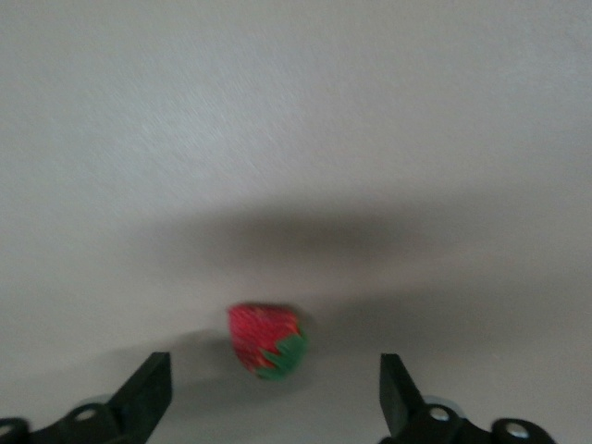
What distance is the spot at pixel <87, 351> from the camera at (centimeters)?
about 16.7 cm
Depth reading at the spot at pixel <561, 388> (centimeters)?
about 18.7 cm
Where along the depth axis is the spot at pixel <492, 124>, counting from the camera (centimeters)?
about 16.5 cm
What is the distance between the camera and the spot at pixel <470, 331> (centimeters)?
about 17.9 cm
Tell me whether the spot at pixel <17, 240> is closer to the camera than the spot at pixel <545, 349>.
yes
